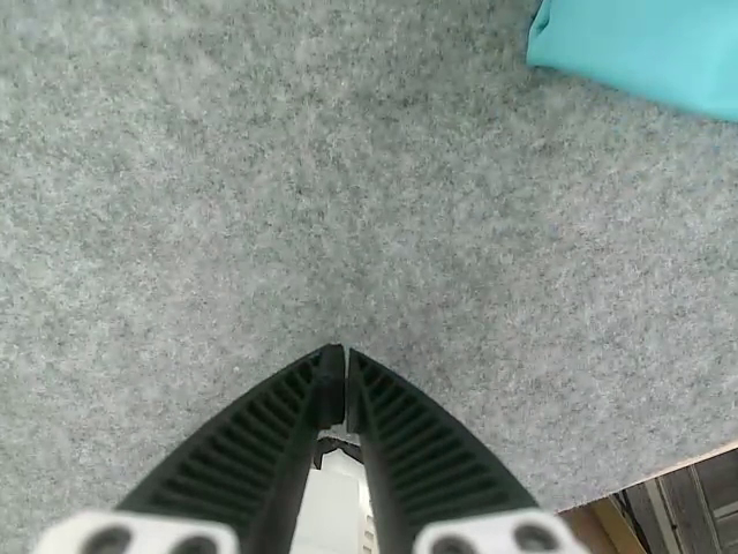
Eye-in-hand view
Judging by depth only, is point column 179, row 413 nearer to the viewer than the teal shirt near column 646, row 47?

no

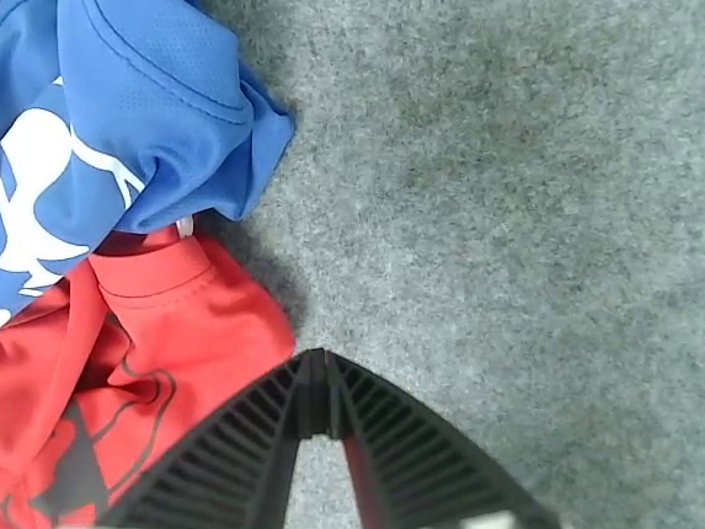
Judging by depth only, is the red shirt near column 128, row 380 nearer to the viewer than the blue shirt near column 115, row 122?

no

